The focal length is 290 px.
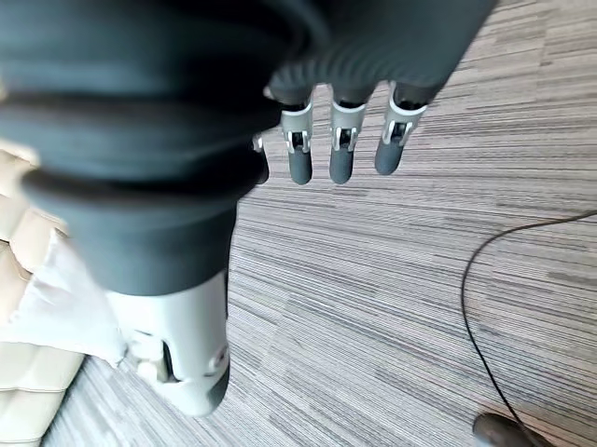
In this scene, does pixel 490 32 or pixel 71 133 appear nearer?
pixel 71 133

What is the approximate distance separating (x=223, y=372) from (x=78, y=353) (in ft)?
4.653

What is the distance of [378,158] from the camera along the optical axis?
17.4 centimetres

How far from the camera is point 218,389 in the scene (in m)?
0.095

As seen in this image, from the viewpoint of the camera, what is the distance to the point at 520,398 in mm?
495

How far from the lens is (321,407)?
2.204 feet

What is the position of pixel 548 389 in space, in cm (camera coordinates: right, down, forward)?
(43.2, 25.3, 47.9)

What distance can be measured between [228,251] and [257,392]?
2.665ft

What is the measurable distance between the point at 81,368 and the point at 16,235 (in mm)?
612

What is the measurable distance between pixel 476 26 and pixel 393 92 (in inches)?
1.55

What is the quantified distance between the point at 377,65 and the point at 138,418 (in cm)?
118.3

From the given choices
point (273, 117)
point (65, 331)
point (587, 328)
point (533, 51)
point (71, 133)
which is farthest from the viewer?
point (65, 331)

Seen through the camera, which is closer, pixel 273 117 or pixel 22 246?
pixel 273 117

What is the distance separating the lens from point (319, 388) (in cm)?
68.9

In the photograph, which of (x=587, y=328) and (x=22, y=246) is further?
(x=22, y=246)

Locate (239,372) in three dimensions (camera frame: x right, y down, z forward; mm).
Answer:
(-129, 379, 821)

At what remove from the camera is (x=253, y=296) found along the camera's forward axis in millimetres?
899

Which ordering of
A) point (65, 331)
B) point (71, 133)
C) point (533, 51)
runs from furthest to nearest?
1. point (65, 331)
2. point (533, 51)
3. point (71, 133)

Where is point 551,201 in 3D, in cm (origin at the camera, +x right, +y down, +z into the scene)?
(52.5, -6.9, 58.0)

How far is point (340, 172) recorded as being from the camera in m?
0.191

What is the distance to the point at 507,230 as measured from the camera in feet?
1.982

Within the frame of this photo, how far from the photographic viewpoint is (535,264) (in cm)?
55.5

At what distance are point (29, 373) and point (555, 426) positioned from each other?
1.493 meters
